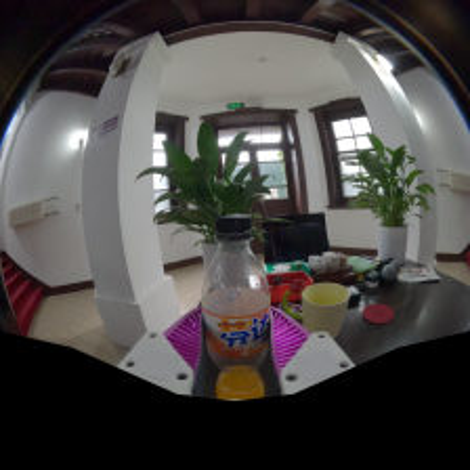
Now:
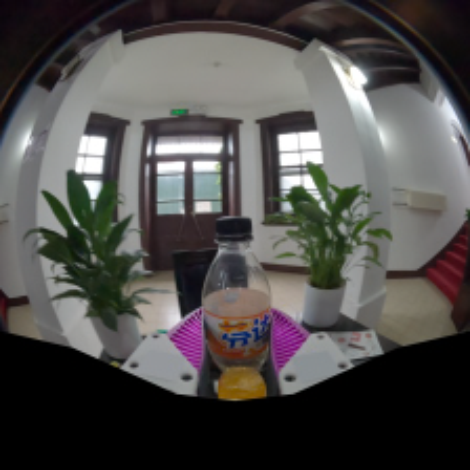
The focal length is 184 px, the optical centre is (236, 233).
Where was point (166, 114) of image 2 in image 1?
[223, 108]
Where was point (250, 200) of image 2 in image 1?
[315, 185]
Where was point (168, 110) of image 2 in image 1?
[225, 104]
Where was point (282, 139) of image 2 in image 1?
[336, 126]
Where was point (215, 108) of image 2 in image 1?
[268, 100]
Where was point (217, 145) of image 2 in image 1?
[276, 135]
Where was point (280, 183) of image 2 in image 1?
[340, 168]
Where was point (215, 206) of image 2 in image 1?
[281, 192]
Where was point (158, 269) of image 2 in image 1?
hidden
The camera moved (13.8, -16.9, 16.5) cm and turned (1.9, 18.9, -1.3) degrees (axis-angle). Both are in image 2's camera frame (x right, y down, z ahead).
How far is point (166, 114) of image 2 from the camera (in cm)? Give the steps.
In image 1: (223, 108)
Lens distortion: too large to triangulate
Depth: about 282.8 cm
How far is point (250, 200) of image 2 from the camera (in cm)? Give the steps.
In image 1: (315, 185)
Lens distortion: too large to triangulate
Depth: about 334.3 cm
